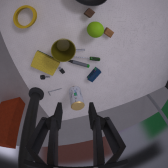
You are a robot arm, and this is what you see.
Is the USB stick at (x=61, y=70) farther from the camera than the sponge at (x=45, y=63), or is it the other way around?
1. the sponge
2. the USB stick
2
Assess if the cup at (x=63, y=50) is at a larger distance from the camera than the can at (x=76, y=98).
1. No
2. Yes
1
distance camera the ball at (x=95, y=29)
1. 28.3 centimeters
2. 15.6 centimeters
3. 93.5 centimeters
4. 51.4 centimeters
1
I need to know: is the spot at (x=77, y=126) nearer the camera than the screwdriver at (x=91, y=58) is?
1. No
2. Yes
1
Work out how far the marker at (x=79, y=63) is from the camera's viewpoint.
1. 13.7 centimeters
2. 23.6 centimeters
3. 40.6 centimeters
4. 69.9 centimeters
3
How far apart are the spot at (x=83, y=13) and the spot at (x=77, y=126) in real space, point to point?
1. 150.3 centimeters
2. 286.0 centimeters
2
